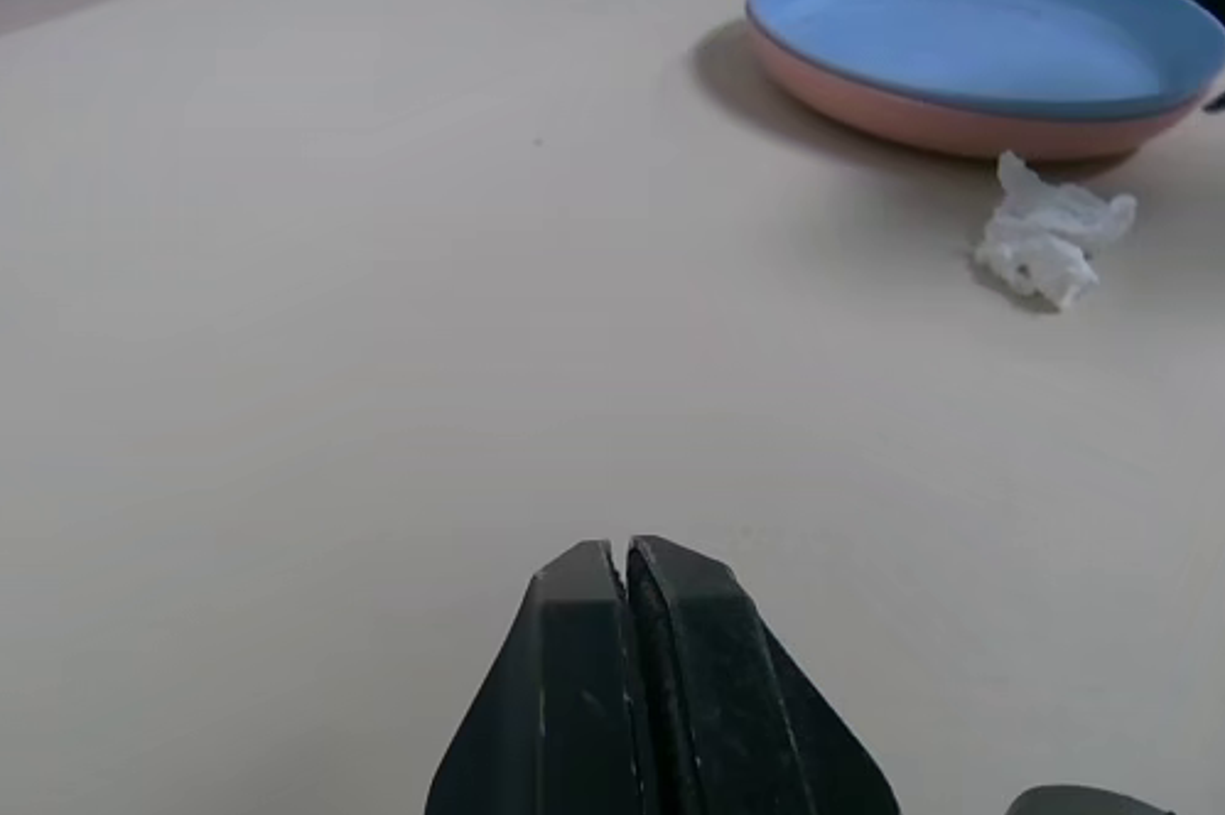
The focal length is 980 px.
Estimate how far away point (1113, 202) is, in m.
0.323
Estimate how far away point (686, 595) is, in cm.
7.8
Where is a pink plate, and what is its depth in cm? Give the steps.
Pixel: (899, 116)
Edge pixels: (754, 34), (1222, 70)
Size in the image = sqrt((1222 - 754)^2 + (70 - 34)^2) = 469 px
Physical size: about 16.7 cm
Distance = focal length * physical size / size in the image = 980 * 16.7 / 469 = 34.9 cm
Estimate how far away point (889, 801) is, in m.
0.064
